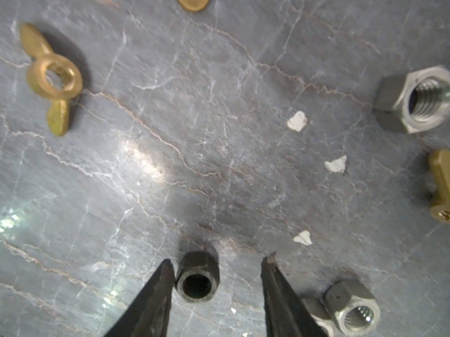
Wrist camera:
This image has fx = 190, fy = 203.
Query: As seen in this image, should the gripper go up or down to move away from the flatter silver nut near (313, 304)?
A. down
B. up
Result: B
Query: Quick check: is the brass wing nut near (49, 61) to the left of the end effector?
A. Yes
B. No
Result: A
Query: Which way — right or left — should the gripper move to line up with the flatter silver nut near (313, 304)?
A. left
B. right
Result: B
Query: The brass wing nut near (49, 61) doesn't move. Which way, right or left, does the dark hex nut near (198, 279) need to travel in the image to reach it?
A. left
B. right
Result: A
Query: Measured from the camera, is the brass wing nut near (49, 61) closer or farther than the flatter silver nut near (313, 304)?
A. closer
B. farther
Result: A
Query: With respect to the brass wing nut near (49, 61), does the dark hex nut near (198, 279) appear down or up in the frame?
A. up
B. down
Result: B
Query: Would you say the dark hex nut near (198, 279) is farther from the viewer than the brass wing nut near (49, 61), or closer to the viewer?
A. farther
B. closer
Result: A
